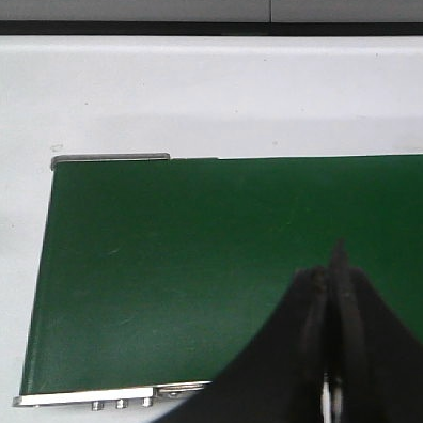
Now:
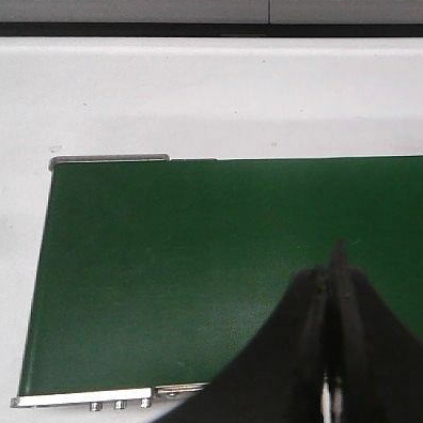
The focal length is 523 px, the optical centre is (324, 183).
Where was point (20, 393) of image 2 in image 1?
[22, 392]
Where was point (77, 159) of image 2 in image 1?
[78, 158]
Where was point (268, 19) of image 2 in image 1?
[269, 18]
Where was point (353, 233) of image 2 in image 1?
[354, 232]
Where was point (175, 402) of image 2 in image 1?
[176, 401]
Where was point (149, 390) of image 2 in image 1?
[150, 389]
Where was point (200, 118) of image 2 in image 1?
[201, 116]
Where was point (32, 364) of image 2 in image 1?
[34, 363]
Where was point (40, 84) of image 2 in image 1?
[41, 83]
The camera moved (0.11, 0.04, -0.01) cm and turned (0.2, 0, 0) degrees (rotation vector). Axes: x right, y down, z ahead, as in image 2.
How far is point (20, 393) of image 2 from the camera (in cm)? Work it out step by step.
In image 1: (22, 392)
Lens distortion: small
With the camera's turn undone = (22, 392) rotated by (-0.2, 0, 0) degrees = (22, 394)
Parallax in x = 22 - 20 = 2 px, too small to triangulate
Depth ≈ 30.1 cm
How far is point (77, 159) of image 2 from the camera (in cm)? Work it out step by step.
In image 1: (78, 158)
Lens distortion: small
With the camera's turn undone = (78, 158) rotated by (-0.2, 0, 0) degrees = (78, 160)
Parallax in x = 78 - 77 = 1 px, too small to triangulate
Depth ≈ 36.2 cm
